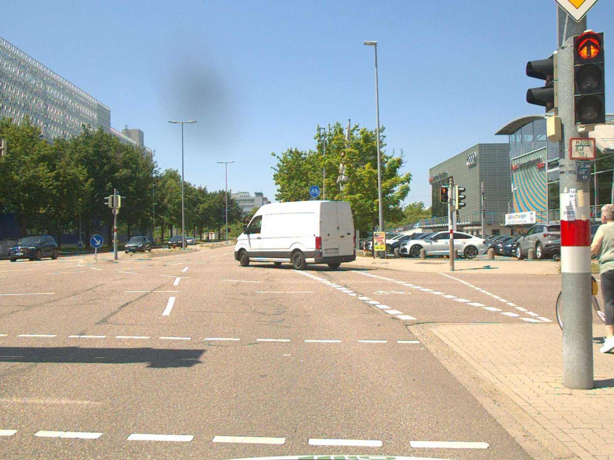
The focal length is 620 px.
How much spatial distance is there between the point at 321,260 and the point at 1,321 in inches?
540

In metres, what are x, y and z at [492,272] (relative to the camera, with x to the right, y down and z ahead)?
(6.38, 1.41, 21.31)

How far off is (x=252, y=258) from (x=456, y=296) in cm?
1331

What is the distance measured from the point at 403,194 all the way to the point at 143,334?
2501 centimetres

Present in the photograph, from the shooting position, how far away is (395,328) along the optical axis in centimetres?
946

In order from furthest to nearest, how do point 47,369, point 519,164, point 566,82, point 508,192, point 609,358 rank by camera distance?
point 508,192, point 519,164, point 609,358, point 47,369, point 566,82

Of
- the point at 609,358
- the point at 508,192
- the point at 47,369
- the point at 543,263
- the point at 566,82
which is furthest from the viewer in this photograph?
the point at 508,192

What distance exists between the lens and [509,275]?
20021 millimetres

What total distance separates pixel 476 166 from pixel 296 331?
71045 millimetres

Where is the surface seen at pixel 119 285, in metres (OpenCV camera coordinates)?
(-5.08, 1.42, 16.84)

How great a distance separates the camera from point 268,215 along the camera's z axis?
25.0 meters

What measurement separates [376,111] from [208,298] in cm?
1902

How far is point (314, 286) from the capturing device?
52.5 feet

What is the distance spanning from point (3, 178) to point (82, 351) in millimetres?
51132

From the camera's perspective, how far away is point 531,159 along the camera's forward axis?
57772mm

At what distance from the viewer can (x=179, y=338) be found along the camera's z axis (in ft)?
28.1

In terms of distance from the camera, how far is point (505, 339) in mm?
8365

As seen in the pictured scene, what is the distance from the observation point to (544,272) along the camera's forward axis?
21.3 m

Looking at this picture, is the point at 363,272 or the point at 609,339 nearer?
the point at 609,339

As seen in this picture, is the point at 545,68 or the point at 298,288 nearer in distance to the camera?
the point at 545,68

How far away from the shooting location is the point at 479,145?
2971 inches

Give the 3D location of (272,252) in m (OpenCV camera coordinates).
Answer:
(-1.35, 0.85, 24.58)

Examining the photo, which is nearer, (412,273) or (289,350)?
(289,350)
